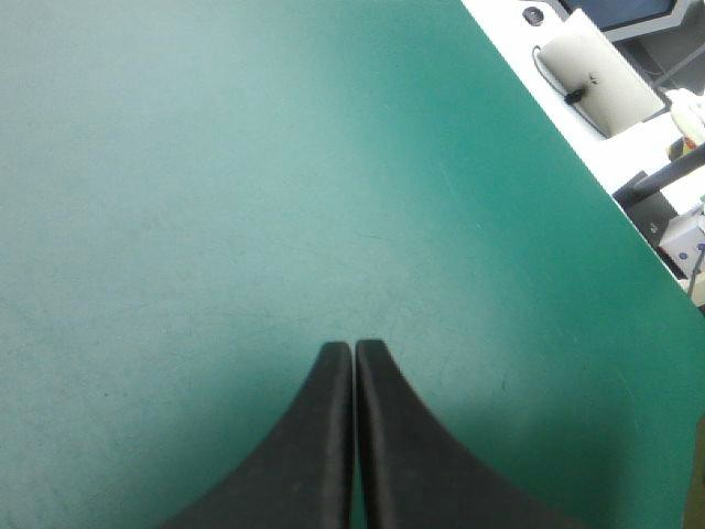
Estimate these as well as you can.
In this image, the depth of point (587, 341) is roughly 54.8 centimetres.
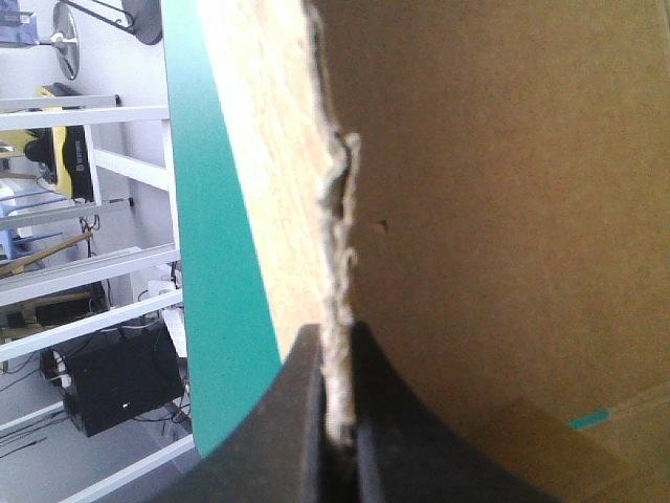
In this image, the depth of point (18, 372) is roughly 307.6 centimetres.
